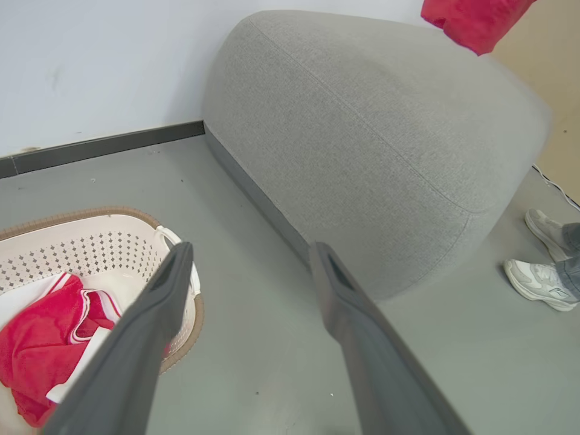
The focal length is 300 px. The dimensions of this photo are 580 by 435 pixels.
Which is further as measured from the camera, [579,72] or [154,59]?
[579,72]

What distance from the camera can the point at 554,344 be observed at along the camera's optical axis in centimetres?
87.2

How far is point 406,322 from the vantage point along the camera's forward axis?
2.298ft

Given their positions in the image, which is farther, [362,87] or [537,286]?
[537,286]

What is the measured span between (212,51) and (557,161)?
1.839 metres

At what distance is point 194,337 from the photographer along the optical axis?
1.099ft

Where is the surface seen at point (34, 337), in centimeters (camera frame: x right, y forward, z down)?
(-32.9, 34.6, 15.7)

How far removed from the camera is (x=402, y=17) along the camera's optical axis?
0.897 meters

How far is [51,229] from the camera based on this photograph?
0.340 m

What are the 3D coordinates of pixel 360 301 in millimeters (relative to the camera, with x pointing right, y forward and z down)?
(17, 77, 21)

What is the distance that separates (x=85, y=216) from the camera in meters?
0.361

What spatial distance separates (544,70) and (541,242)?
858 millimetres

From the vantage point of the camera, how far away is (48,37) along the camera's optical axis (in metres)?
0.377

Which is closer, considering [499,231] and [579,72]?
[499,231]

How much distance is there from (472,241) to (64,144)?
0.721 meters

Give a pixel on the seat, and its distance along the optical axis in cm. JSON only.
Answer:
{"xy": [367, 132], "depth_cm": 42.5}

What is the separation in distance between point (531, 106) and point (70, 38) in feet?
3.632

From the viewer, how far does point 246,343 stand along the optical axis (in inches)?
20.14
